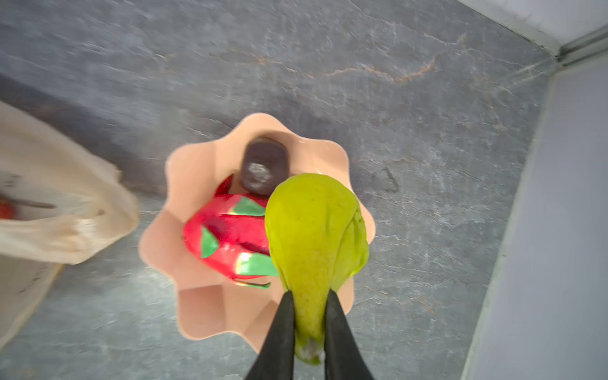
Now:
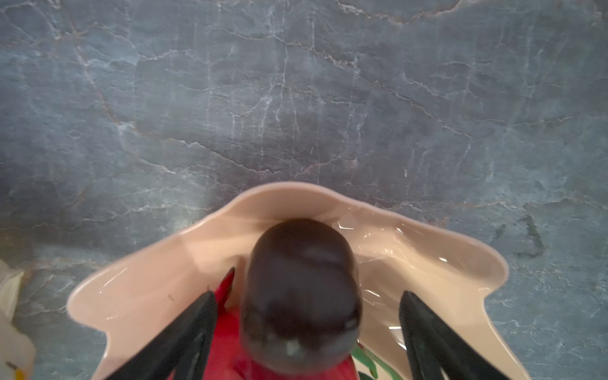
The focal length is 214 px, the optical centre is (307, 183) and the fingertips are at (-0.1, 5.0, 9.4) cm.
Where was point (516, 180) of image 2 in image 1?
[375, 148]
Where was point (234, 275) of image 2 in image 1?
[233, 176]
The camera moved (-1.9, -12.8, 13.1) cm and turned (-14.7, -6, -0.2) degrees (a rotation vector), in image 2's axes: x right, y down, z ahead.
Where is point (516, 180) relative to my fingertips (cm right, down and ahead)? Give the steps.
Same point in image 1: (375, 148)
Lens distortion: small
Without the rotation = (375, 148) rotated by (14.7, 6, 0.2) degrees = (408, 85)
Parallax in x = 408 − 516 = -108 px
Pixels from centre = 408 − 307 = 101 px
Depth = (focal length × move right − pixels from centre × move ahead) / parallax = (214 × (-1.9) − 101 × 13.1) / (-108) = (-406.6 − 1323.1) / (-108) = -1729.7 / (-108) = 16.0 cm
Right of the camera = (x − centre x) × depth / focal length = (516 − 307) × 16.0 / 214 = 15.6 cm
Down from the camera = (y − centre y) × depth / focal length = (180 − 183) × 16.0 / 214 = -0.2 cm
From the fingertips = (right, down, depth) − fingertips = (15.6, -0.2, 16.0) − (-0.1, 5.0, 9.4) = (15.7, -5.2, 6.6) cm
Would the fingertips close on that exact spot? no
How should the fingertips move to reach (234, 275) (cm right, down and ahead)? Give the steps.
Same point in image 1: (233, 176)
Lens distortion: small
Without the rotation = (233, 176) rotated by (14.7, 6, 0.2) degrees = (255, 120)
Parallax in y = 120 − 275 = -155 px
Pixels from centre = 120 − 183 = -63 px
Depth = (focal length × move down − pixels from centre × move ahead) / parallax = (214 × (-12.8) − (-63) × 13.1) / (-155) = (-2739.2 − (-825.3)) / (-155) = -1913.9 / (-155) = 12.3 cm
Right of the camera ≈ -4.2 cm
Down from the camera ≈ 5.0 cm
From the fingertips = (right, down, depth) − fingertips = (-4.2, 5.0, 12.3) − (-0.1, 5.0, 9.4) = (-4.1, 0.0, 2.9) cm
Would the fingertips close on that exact spot? no
